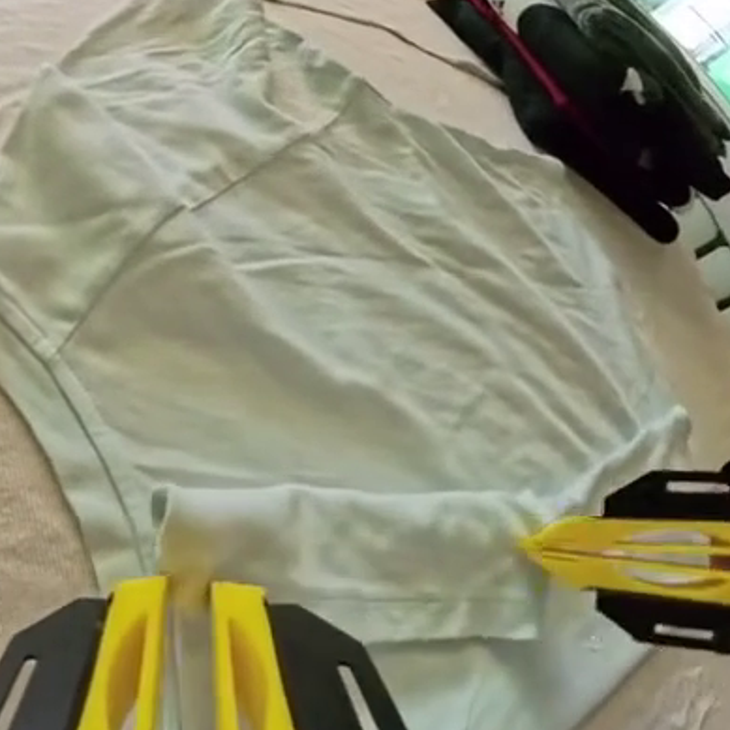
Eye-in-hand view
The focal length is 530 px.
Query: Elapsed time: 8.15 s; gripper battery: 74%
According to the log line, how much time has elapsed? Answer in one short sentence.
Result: The elapsed time is 8.15 s.
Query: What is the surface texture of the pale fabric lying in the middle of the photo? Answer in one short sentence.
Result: The fabric is wrinkled, with many soft creases running across it.
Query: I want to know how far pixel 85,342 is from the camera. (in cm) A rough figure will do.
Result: About 20 cm.
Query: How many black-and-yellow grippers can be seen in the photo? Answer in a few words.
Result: Two grippers
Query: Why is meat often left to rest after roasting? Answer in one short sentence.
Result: Resting helps the meat hold on to its juices when it is cut.
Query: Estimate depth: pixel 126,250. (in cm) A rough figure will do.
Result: About 22 cm.
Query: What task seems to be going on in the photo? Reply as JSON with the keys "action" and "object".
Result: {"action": "folding", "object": "garment"}
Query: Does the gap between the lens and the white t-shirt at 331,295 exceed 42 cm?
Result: No.
